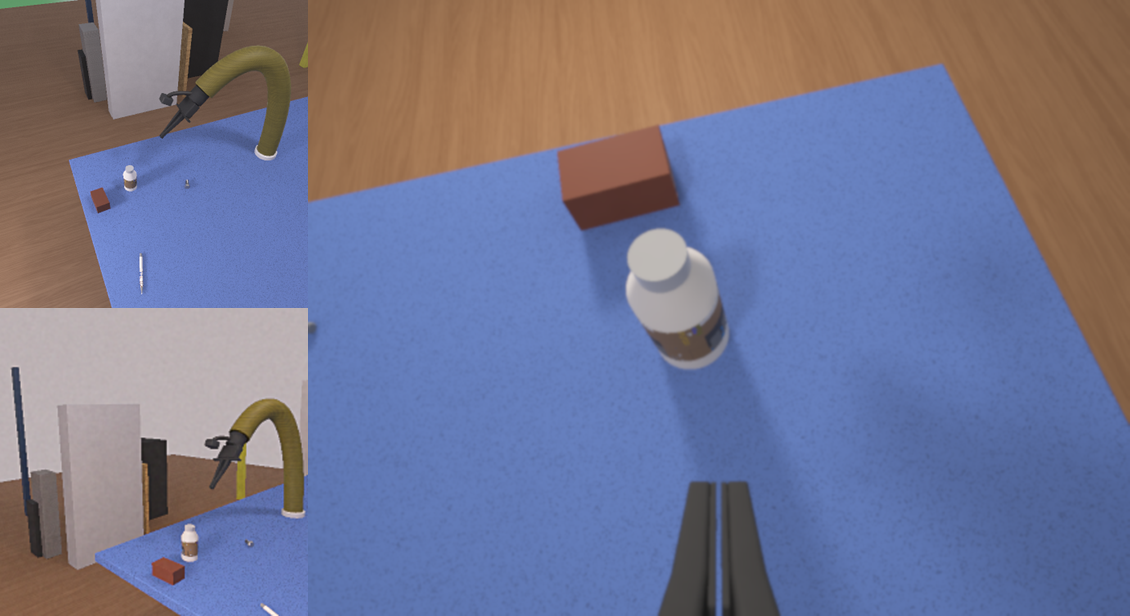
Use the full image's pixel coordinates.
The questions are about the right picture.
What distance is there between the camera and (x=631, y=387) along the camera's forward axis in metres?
0.344

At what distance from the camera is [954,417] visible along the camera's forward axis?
0.311 m

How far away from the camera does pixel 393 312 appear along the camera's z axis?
39.3cm

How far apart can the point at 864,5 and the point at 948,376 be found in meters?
1.354

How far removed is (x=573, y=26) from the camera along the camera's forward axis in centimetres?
148.5

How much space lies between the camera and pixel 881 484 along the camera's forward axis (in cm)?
30.0

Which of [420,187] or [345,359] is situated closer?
[345,359]

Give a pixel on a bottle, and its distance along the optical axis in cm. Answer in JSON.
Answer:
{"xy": [677, 299], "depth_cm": 27.3}

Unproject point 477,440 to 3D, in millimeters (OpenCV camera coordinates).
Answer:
(-155, 85, 341)

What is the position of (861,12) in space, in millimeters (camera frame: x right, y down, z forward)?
(366, -753, 1360)

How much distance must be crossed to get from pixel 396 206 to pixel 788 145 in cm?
32.3

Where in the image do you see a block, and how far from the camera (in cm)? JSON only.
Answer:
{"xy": [616, 179], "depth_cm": 37.2}

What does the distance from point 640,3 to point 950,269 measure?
145.8 cm

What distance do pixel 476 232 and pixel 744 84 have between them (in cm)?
104.5

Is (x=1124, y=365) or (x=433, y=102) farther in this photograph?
(x=433, y=102)

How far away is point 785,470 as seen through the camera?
0.310 metres

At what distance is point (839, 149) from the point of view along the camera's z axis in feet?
1.332

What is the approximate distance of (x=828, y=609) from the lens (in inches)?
10.91

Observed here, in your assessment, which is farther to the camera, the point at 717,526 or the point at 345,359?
the point at 345,359
